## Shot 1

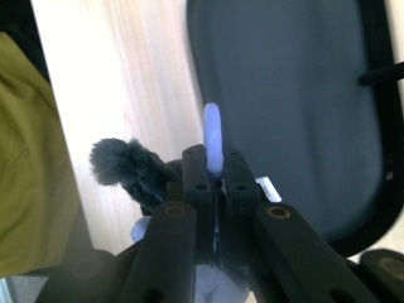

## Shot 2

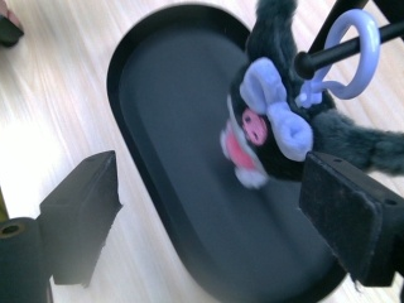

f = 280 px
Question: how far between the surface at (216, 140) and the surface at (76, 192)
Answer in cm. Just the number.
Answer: 20.6

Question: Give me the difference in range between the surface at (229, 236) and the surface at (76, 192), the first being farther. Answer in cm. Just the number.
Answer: 18.0

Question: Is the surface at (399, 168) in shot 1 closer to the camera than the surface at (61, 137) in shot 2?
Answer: Yes

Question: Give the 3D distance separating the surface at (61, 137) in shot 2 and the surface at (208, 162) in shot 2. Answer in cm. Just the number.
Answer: 16.1

